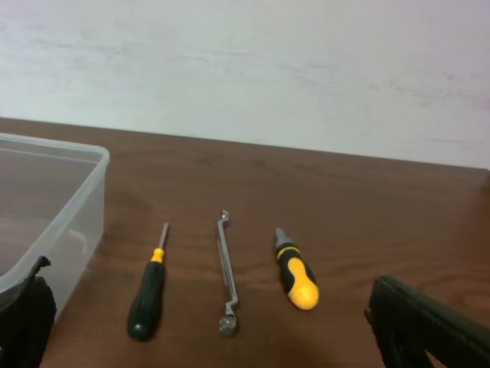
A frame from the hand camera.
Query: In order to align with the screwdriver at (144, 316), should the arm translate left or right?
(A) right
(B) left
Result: (B)
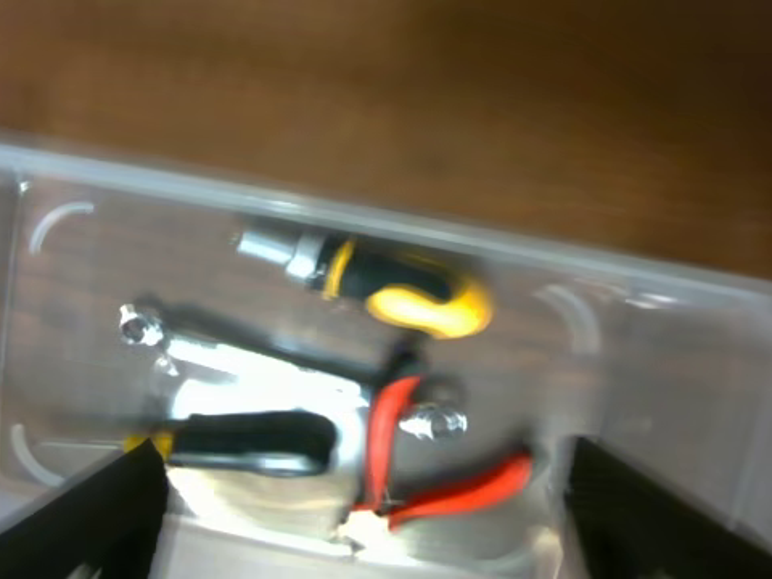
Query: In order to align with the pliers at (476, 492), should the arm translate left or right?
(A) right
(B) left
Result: (A)
